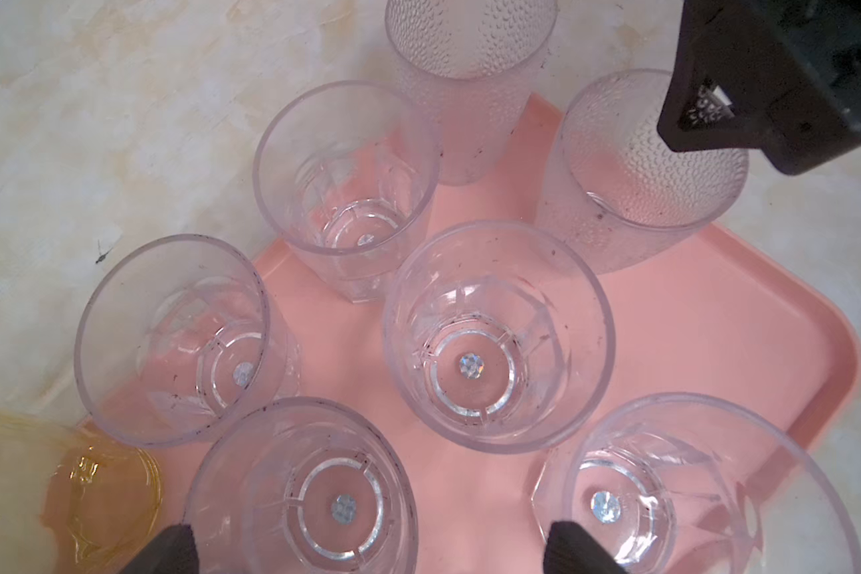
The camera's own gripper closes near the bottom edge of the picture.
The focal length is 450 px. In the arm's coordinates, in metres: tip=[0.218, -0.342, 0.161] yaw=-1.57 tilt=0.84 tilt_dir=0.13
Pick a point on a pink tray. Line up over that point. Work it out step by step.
Pink tray: pixel (727, 329)
Where the gripper would land: (400, 511)
Offset right in the picture ≈ 0.177 m
Offset up in the picture ≈ 0.084 m
Picture right, in the arm's axes = (cos(yaw), sin(yaw)) = (cos(-1.57), sin(-1.57)) = (0.001, -1.000)
Picture up, in the arm's axes = (-sin(yaw), cos(yaw)) = (1.000, 0.001)
Move = offset right × picture right + offset up × picture up = 0.177 × (0.001, -1.000) + 0.084 × (1.000, 0.001) = (0.084, -0.177) m
New position = tip + move = (0.218, -0.342) + (0.084, -0.177) = (0.302, -0.519) m
Length of the move = √(0.084² + (-0.177)²) = 0.196 m
Lined up already (within 0.02 m)? 0.196 ≥ 0.02, so no
